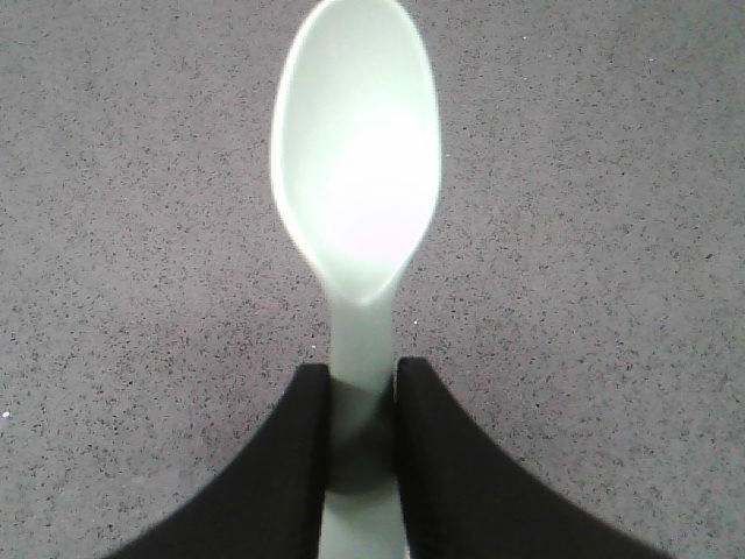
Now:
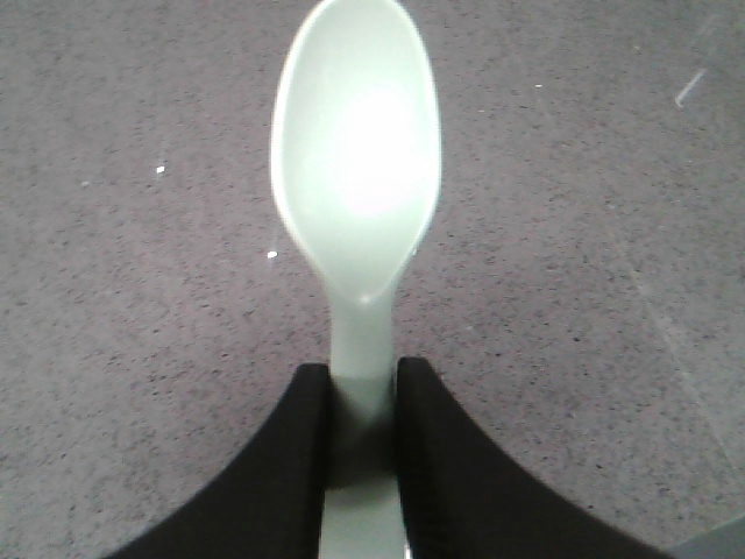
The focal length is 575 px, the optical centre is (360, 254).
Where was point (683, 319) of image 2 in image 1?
out of view
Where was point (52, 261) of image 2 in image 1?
hidden
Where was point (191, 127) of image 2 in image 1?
[513, 85]
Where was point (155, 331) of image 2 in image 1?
[459, 259]
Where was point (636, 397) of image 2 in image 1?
out of view
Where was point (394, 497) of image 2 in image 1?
moved
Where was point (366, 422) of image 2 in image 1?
moved
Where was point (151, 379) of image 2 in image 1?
[452, 299]
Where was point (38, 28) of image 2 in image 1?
out of view
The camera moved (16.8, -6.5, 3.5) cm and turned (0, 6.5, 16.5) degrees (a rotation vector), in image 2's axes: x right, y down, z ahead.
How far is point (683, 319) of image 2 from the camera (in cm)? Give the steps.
Match in image 1: out of view, so can't triangulate
Depth ≈ 42.0 cm
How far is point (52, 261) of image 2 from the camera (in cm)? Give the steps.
Match in image 1: hidden, so can't triangulate
Depth ≈ 42.6 cm
